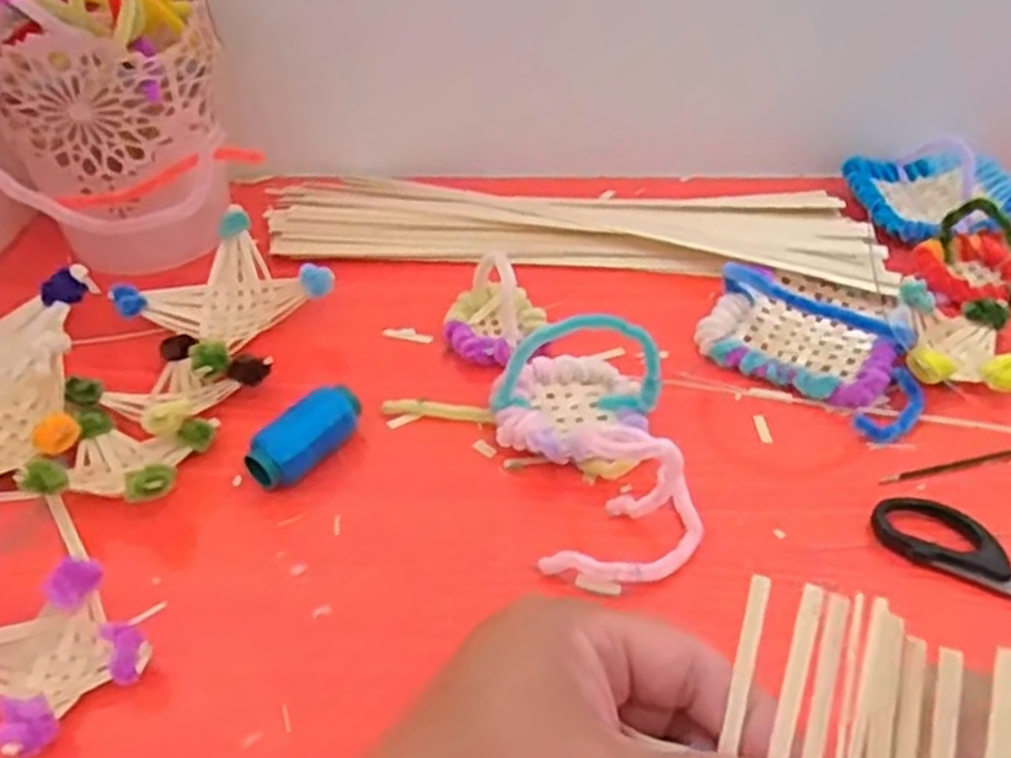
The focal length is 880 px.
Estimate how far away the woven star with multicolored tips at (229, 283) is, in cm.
45.3
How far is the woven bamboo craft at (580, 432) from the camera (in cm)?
36.9
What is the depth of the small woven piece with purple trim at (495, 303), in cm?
44.5
